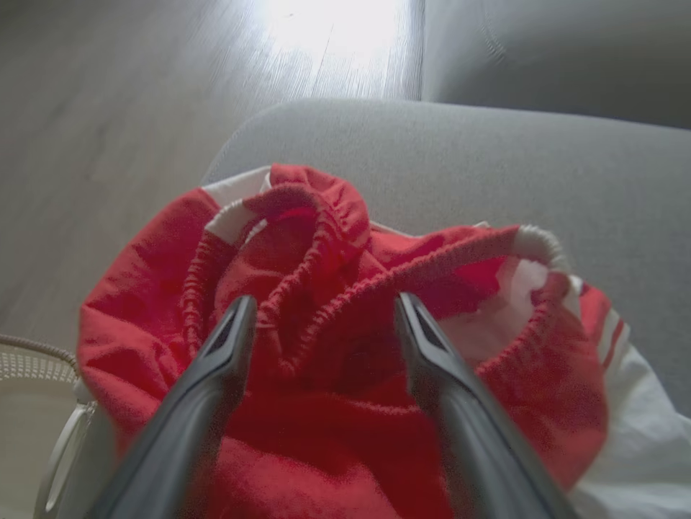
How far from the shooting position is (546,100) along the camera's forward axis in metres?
0.452

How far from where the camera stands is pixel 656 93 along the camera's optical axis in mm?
419

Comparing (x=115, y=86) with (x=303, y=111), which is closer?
(x=303, y=111)

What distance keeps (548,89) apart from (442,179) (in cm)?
31.4

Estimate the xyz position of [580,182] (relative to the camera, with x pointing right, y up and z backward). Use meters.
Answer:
(0.154, 0.051, -0.237)

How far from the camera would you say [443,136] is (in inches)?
10.44

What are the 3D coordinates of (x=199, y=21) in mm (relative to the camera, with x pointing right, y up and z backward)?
(-453, 737, -1025)

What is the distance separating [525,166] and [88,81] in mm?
1156

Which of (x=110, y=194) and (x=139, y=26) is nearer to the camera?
(x=110, y=194)

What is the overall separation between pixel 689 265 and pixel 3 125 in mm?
1317

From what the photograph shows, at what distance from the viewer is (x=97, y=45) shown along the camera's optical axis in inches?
38.60

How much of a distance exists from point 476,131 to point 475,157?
27 millimetres

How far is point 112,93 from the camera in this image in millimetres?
882

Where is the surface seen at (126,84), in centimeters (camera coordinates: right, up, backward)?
(-60.0, 47.9, -89.9)

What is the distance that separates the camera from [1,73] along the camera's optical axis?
93.1 cm

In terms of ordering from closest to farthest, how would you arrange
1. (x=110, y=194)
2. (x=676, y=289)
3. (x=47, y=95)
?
(x=676, y=289) → (x=110, y=194) → (x=47, y=95)

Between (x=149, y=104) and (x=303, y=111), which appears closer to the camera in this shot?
(x=303, y=111)

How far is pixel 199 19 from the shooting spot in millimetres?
1033

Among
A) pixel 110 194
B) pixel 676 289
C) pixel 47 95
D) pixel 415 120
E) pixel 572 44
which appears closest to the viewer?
pixel 676 289

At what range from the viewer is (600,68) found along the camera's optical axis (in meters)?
0.418

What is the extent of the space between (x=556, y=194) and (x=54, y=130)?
1097 mm

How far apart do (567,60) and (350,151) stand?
13.40 inches

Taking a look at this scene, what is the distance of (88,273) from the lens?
2.081ft
